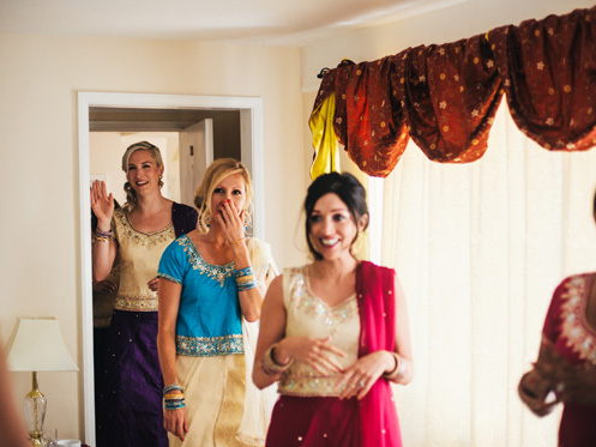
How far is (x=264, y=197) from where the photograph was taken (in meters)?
3.35

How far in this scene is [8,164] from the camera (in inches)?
116

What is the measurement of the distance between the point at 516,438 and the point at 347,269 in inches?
47.4

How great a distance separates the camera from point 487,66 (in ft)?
7.63

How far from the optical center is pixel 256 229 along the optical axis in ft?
11.0

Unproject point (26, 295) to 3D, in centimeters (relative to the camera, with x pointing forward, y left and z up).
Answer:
(299, 102, -27)

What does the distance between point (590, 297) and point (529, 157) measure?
1264mm

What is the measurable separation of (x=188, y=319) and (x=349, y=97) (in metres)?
1.20

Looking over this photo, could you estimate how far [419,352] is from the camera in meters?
2.78

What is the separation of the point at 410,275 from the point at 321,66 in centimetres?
100

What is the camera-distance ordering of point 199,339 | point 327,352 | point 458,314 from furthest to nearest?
point 458,314 > point 199,339 > point 327,352

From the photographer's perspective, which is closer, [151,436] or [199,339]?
[199,339]

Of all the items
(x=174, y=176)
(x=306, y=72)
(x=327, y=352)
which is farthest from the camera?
(x=174, y=176)

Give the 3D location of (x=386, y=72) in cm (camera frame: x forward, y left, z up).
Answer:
(269, -30, 52)

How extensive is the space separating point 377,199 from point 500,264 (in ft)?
2.16

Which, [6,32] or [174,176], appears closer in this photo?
[6,32]

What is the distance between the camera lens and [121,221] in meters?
3.16

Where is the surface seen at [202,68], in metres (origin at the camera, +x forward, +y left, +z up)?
(3.26, 0.40, 0.64)

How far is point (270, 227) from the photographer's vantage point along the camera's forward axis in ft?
11.1

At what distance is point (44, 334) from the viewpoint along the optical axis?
2811 mm

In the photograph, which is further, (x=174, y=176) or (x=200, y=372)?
(x=174, y=176)

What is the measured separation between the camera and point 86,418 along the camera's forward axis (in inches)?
121

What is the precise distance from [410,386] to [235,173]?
1.29 m
